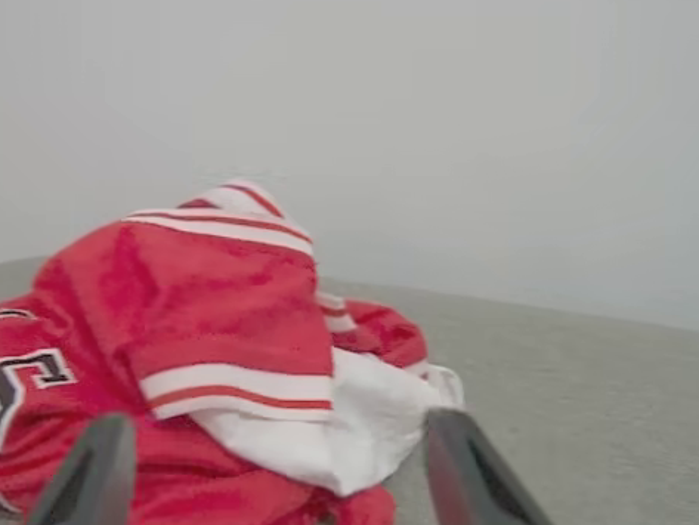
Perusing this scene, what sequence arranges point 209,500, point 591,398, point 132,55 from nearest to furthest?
point 209,500 → point 591,398 → point 132,55

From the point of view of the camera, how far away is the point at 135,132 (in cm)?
61.5

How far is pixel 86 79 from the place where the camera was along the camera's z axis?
1.969 feet

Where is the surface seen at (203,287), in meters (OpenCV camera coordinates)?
(-0.054, 0.009, 0.264)

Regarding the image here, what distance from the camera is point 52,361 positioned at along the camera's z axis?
26.7 centimetres

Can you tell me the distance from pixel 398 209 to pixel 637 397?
0.29 meters

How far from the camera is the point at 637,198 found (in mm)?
616

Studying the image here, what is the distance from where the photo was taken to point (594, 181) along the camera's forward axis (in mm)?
611

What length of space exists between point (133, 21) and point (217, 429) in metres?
0.43

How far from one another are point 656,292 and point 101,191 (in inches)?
19.31

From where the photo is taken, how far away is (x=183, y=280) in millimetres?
261

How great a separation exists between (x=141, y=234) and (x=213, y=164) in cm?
35.7

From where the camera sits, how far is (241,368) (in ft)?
0.83

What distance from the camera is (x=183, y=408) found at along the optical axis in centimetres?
23.9

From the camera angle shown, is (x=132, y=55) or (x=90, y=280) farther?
(x=132, y=55)

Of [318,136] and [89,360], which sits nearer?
[89,360]

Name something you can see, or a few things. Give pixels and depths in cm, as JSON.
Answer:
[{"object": "garment", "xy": [200, 435], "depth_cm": 25.0}]

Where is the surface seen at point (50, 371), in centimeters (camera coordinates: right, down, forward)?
(-11.1, 4.0, 26.1)
